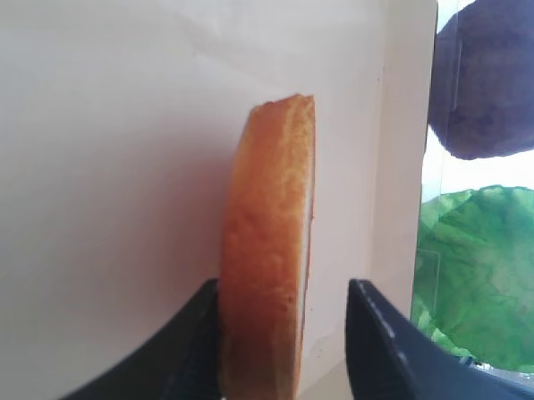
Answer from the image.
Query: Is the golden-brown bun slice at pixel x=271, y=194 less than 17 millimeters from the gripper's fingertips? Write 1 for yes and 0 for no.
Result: 0
